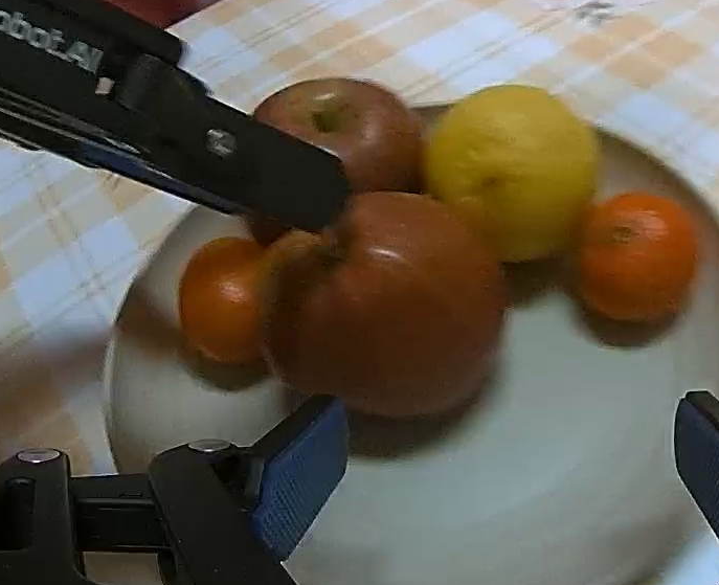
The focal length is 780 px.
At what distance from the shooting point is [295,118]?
9.58 inches

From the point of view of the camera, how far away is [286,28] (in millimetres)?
401

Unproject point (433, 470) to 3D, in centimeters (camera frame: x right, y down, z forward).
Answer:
(2.0, 5.1, 21.8)

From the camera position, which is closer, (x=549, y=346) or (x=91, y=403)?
(x=549, y=346)

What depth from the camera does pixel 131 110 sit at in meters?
0.123

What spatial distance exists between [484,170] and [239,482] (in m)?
0.143

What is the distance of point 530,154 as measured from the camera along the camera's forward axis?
21.8 centimetres

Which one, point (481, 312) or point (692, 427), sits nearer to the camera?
point (692, 427)

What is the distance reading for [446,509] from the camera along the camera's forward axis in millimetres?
210

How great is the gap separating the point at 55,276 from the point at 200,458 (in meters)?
0.238

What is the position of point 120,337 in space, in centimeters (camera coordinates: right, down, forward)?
(-7.7, 1.5, 24.4)

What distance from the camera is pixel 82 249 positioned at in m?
0.317

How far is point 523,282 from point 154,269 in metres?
0.125

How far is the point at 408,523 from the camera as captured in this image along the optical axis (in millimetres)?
209

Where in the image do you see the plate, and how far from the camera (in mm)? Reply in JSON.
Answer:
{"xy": [705, 329], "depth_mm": 217}

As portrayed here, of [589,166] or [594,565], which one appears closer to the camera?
[594,565]

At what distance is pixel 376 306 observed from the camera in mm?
193

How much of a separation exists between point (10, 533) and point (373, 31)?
343mm
